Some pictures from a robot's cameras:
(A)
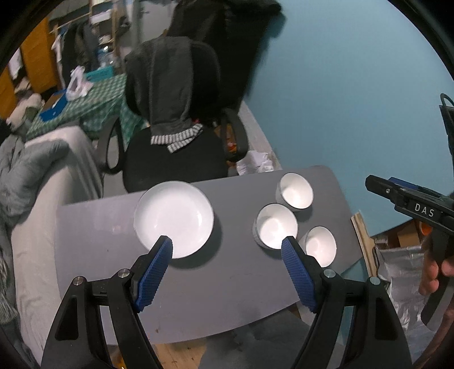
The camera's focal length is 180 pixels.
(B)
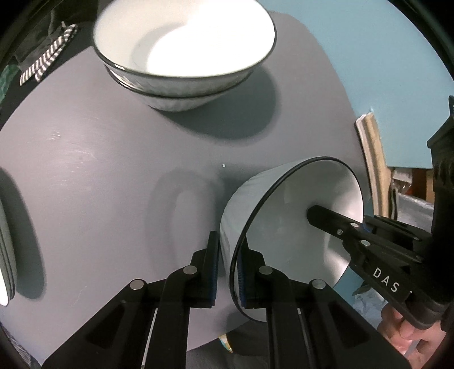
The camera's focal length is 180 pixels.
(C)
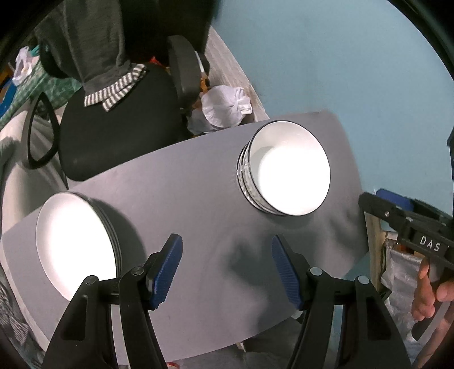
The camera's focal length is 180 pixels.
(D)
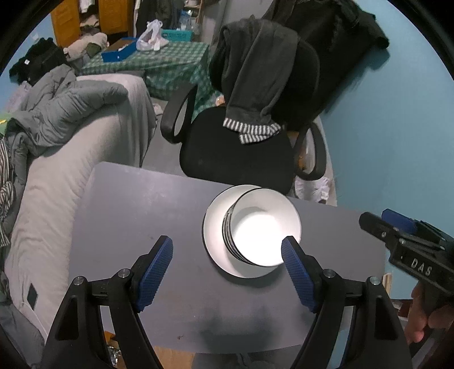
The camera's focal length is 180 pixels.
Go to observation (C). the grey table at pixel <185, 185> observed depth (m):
0.25
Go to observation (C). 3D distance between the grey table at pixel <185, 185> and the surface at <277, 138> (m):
0.15
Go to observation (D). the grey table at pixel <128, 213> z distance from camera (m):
0.31
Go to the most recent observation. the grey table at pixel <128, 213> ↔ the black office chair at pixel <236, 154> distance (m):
0.47
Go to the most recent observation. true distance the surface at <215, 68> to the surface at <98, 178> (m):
0.56
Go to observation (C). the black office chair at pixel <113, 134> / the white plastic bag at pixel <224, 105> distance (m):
0.42
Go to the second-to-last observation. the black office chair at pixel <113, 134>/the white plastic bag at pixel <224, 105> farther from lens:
white plastic bag
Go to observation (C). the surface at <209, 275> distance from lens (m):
0.25
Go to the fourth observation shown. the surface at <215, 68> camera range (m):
0.55
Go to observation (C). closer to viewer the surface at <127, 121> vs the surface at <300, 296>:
surface at <300, 296>
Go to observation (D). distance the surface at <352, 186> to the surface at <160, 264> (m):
0.86
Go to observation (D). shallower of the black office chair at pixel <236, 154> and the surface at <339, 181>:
black office chair at pixel <236, 154>
